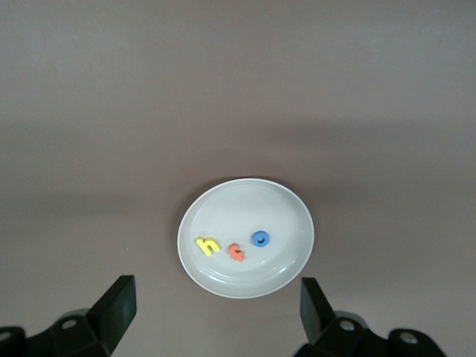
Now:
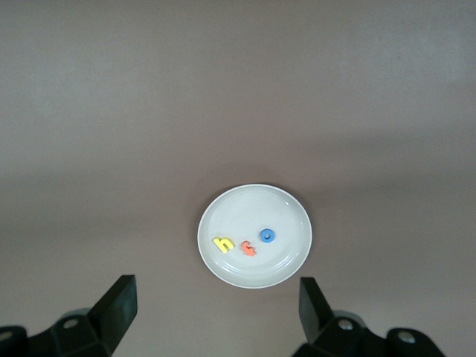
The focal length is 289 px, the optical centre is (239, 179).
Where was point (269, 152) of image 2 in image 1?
[272, 140]
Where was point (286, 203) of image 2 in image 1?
[287, 202]
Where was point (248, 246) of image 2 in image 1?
[236, 250]
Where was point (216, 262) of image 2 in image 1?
[197, 267]
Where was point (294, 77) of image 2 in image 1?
[311, 49]
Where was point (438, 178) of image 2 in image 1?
[454, 183]
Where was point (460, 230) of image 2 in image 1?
[467, 240]
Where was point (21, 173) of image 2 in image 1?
out of view
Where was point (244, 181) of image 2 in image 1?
[238, 174]
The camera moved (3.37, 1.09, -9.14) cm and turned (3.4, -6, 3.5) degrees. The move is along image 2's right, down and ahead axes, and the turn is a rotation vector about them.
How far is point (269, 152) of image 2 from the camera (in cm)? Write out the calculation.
Match in image 1: (272, 140)
Lens distortion: small
Corrected for the turn = (272, 140) rotated by (-3.4, 6, -3.5) degrees = (301, 154)
Disparity in x = 301 − 269 = 32 px
Pixels from centre = 301 − 239 = 62 px
Depth = (focal length × move right − pixels from centre × move ahead) ÷ disparity = (289 × 3.37 − 62 × (-9.14)) ÷ 32 = (973.93 − (-566.68)) ÷ 32 = 1540.61 ÷ 32 = 48.1 cm
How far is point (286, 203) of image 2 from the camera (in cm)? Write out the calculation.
Match in image 1: (287, 202)
Lens distortion: small
Corrected for the turn = (287, 202) rotated by (-3.4, 6, -3.5) degrees = (321, 216)
Disparity in x = 321 − 286 = 35 px
Pixels from centre = 321 − 239 = 82 px
Depth = (focal length × move right − pixels from centre × move ahead) ÷ disparity = (289 × 3.37 − 82 × (-9.14)) ÷ 35 = (973.93 − (-749.48)) ÷ 35 = 1723.41 ÷ 35 = 49.2 cm
